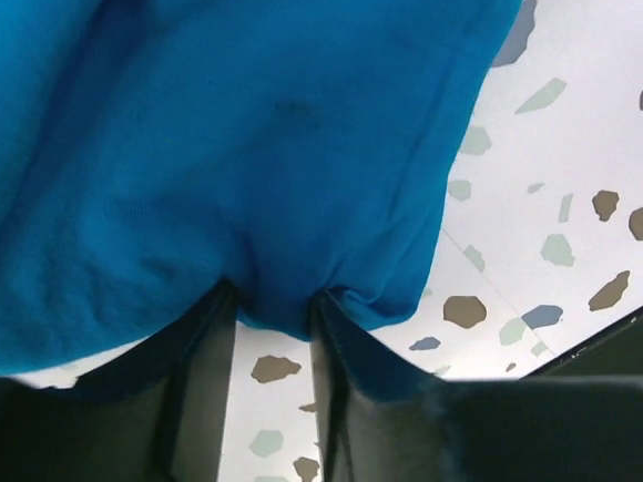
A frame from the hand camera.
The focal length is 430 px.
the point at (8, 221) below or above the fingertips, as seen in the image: above
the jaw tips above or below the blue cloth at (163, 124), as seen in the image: below
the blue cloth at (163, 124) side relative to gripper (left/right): left
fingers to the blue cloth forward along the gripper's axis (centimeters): 1.5
